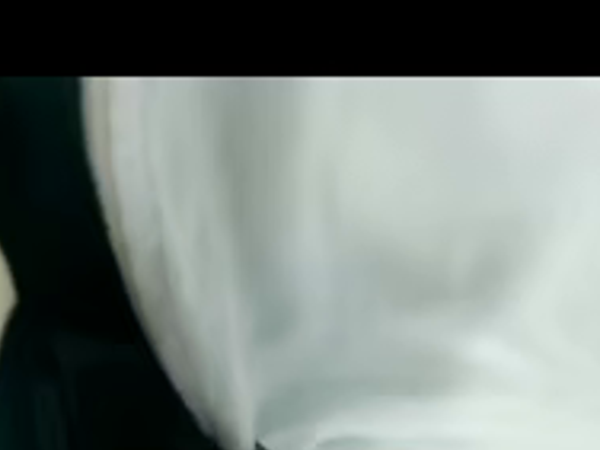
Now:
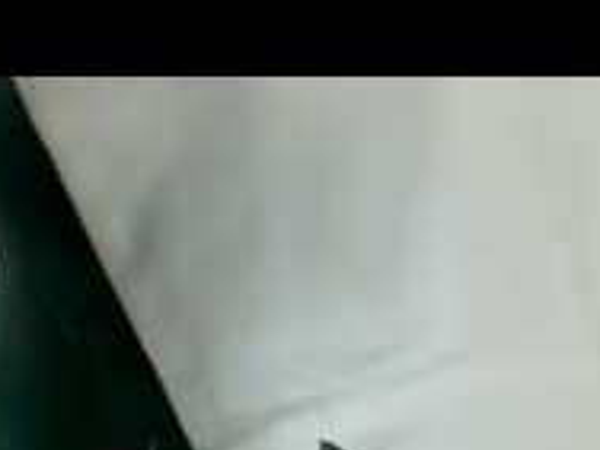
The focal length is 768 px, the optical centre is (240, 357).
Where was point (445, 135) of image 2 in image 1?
out of view
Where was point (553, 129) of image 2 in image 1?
out of view
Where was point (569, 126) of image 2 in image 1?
out of view
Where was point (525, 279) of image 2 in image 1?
out of view
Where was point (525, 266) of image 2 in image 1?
out of view
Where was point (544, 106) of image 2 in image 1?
out of view
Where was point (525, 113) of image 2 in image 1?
out of view
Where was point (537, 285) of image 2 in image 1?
out of view
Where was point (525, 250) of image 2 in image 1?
out of view
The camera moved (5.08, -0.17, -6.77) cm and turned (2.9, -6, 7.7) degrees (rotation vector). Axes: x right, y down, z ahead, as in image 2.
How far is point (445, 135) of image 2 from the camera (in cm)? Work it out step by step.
Same point in image 1: out of view, so can't triangulate
Depth ≈ 25.7 cm
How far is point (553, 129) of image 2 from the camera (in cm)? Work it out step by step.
Same point in image 1: out of view, so can't triangulate
Depth ≈ 26.7 cm
